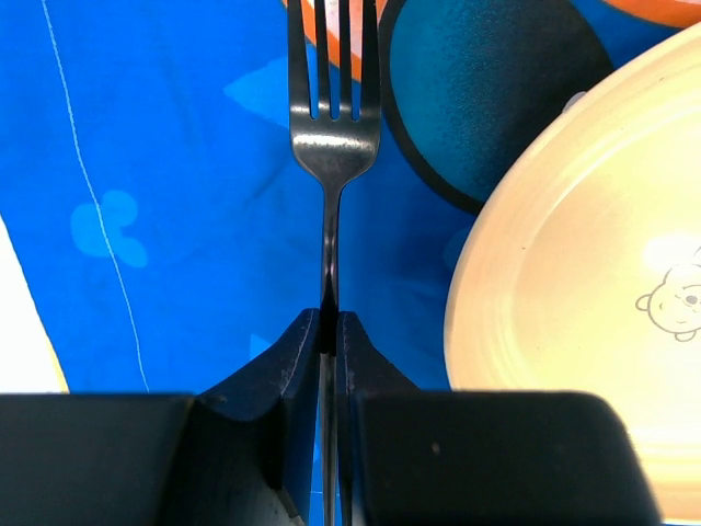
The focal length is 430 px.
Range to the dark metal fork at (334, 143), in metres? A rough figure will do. 0.13 metres
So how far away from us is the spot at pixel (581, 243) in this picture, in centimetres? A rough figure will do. 15 centimetres
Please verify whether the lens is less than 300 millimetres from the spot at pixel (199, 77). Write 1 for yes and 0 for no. 1
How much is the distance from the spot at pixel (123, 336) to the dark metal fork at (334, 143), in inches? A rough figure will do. 6 inches
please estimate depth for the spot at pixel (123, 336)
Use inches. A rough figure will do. 8 inches
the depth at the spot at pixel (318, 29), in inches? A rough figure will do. 5 inches
